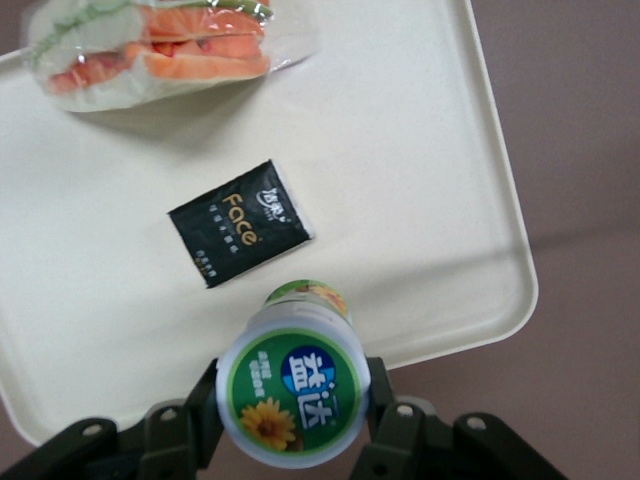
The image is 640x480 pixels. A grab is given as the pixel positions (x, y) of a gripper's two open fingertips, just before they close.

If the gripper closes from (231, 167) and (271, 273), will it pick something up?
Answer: Yes

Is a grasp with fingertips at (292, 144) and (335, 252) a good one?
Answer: No

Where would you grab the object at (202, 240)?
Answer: [[192, 186], [300, 259]]

